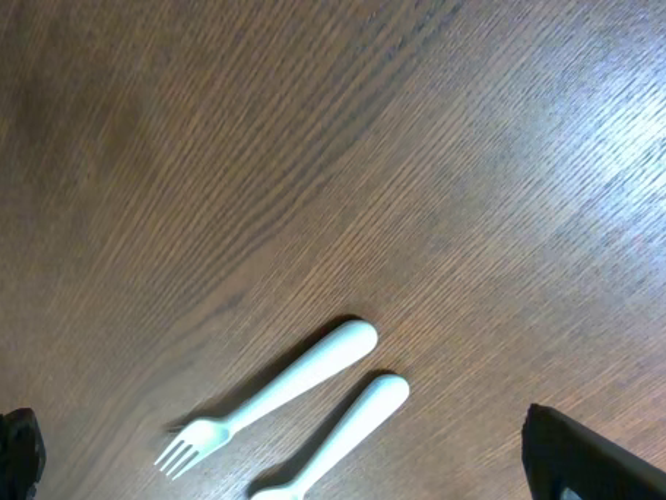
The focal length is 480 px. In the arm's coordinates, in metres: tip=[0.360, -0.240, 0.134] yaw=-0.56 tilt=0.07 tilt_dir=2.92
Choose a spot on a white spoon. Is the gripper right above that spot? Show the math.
White spoon: pixel (386, 389)
Going straight down, the gripper lands at: (291, 205)
Offset right in the picture: about 0.054 m
Offset up in the picture: about -0.103 m
Picture right, in the arm's axes = (cos(yaw), sin(yaw)) = (cos(-0.56), sin(-0.56)) = (0.847, -0.531)
Picture up, in the arm's axes = (-sin(yaw), cos(yaw)) = (0.531, 0.847)
Move = offset right * picture right + offset up * picture up = 0.054 * (0.847, -0.531) + (-0.103) * (0.531, 0.847) = (-0.009, -0.116) m
New position = tip + move = (0.360, -0.240) + (-0.009, -0.116) = (0.351, -0.356) m
Distance to move = sqrt((-0.009)^2 + (-0.116)^2) = 0.116 m
Lined up (within 0.02 m)? 0.116 >= 0.02, so no
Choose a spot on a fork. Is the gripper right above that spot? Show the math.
Fork: pixel (348, 344)
Going straight down, the gripper lands at: (291, 205)
Offset right in the picture: about 0.030 m
Offset up in the picture: about -0.073 m
Picture right, in the arm's axes = (cos(yaw), sin(yaw)) = (cos(-0.56), sin(-0.56)) = (0.847, -0.531)
Picture up, in the arm's axes = (-sin(yaw), cos(yaw)) = (0.531, 0.847)
Move = offset right * picture right + offset up * picture up = 0.030 * (0.847, -0.531) + (-0.073) * (0.531, 0.847) = (-0.013, -0.078) m
New position = tip + move = (0.360, -0.240) + (-0.013, -0.078) = (0.347, -0.318) m
Distance to move = sqrt((-0.013)^2 + (-0.078)^2) = 0.079 m
Lined up (within 0.02 m)? 0.079 >= 0.02, so no
